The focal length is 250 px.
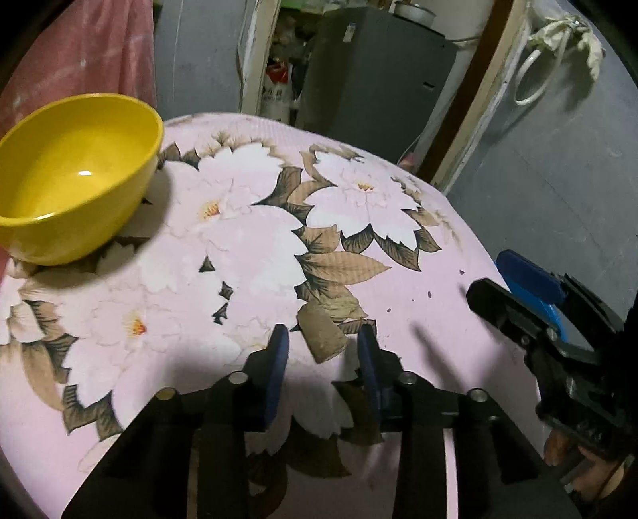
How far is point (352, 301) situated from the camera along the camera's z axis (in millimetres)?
151

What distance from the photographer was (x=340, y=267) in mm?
159

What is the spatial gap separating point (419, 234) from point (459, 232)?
0.234ft

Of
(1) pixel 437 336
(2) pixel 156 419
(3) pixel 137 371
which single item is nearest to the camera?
(2) pixel 156 419

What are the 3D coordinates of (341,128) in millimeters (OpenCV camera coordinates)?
(91, -595, 915)

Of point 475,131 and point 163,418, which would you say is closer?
point 163,418

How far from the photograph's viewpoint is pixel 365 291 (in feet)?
0.517

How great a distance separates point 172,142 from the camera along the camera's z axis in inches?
6.50

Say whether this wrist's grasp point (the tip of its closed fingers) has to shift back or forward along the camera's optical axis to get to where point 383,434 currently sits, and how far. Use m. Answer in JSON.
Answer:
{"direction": "back", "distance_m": 0.029}

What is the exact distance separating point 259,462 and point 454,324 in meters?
0.154

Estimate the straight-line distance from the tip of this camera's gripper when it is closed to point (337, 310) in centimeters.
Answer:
2.1

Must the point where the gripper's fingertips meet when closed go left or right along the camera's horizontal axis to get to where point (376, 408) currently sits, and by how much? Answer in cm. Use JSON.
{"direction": "right", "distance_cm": 1.9}

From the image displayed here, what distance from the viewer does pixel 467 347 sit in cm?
14.8

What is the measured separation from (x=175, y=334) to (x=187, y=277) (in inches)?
1.35

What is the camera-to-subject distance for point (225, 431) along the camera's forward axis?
5.3 cm

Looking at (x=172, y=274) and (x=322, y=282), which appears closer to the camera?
(x=172, y=274)

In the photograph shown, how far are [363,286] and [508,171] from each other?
2.829 ft

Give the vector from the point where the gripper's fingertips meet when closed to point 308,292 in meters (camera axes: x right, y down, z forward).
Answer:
(-0.007, -0.021, 0.015)

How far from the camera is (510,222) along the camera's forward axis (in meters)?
0.652

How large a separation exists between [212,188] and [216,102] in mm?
443

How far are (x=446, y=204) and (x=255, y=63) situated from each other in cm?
48.5

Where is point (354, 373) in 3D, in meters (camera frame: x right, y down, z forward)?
(0.018, 0.056, 0.122)

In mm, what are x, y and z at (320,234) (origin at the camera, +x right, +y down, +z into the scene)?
(0, -23, 164)

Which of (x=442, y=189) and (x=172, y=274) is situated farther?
(x=442, y=189)

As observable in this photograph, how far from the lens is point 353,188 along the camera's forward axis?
18.8cm

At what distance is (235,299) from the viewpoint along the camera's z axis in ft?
0.420

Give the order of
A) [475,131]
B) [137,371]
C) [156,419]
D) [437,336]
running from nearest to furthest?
[156,419] → [137,371] → [437,336] → [475,131]
